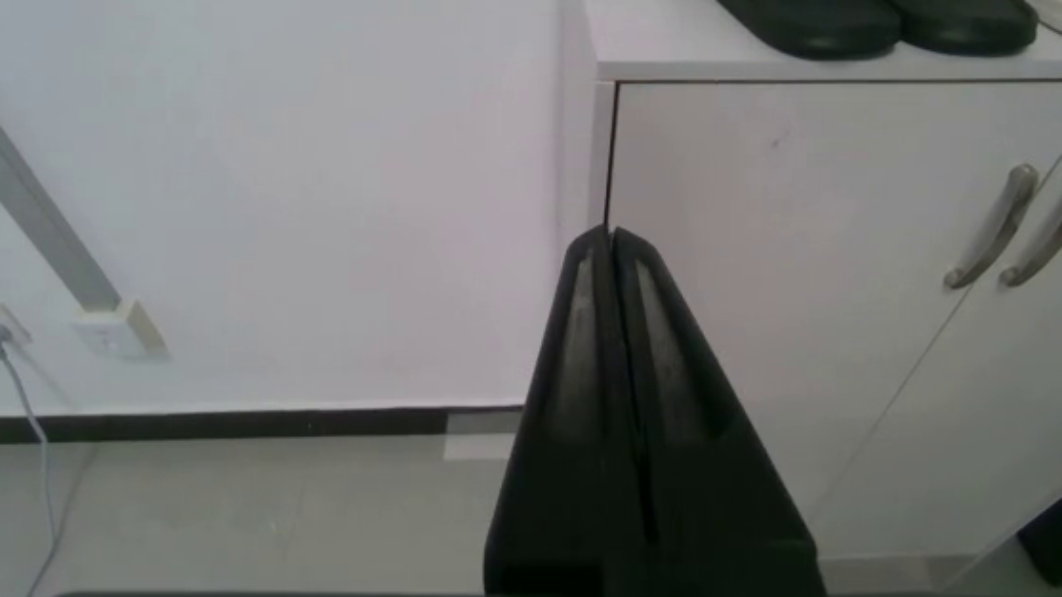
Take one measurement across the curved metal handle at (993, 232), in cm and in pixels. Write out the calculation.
Real size ≈ 8.0 cm
Opposite edges: (958, 289), (1034, 168)
Size in the image = √((1034 − 958)² + (289 − 168)²) = 143 px
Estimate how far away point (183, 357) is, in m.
0.767
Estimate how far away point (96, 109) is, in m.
0.537
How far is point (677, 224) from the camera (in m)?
0.314
